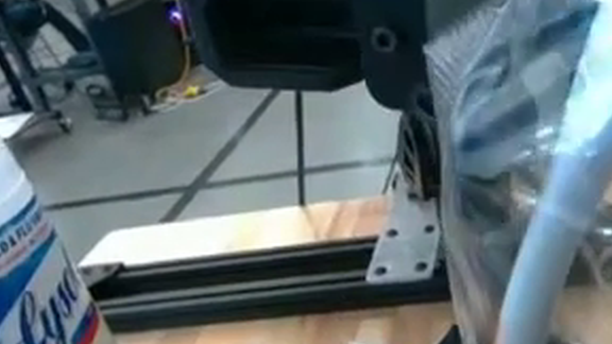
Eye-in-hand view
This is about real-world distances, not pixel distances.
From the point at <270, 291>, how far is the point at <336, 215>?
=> 17.0 cm
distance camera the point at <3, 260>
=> Its depth is about 35.8 cm.
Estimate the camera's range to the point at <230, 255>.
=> Close to 68.3 cm.
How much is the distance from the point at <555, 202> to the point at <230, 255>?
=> Straight line: 62.2 cm.
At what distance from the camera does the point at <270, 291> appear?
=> That's 61.0 cm.
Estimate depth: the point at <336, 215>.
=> 75.7 cm or so.
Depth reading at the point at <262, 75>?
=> I'd say 15.9 cm.
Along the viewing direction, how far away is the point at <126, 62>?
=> Estimated at 433.6 cm.
